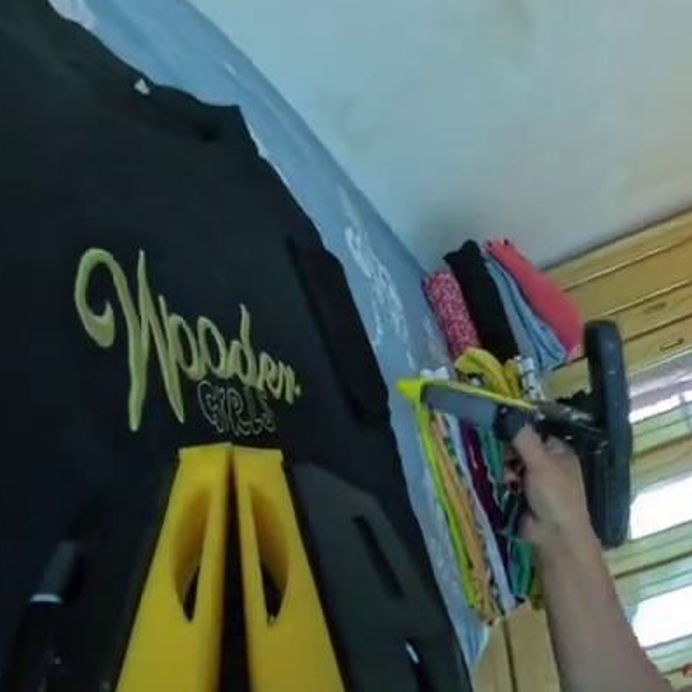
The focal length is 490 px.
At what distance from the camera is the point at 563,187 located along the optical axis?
1697mm

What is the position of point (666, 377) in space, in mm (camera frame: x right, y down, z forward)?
(1348, 56, 1869)

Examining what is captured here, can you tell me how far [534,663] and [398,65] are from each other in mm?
2026

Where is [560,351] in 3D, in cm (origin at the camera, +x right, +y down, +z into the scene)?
(67.8, -0.8, 151.4)

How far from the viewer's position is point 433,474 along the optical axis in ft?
2.638

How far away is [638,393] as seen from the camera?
190.2 cm

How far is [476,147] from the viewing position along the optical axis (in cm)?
139.8

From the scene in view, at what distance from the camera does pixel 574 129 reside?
1418 mm

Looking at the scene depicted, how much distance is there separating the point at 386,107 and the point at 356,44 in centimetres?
20.9

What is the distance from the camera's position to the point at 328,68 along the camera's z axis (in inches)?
40.52

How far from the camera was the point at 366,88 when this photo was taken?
1.111 meters

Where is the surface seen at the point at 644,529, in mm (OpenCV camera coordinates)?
(1248, 649, 1740)

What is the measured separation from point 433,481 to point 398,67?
2.980 feet

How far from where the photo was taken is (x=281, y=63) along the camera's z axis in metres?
0.974

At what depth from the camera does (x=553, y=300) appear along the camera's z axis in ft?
4.901
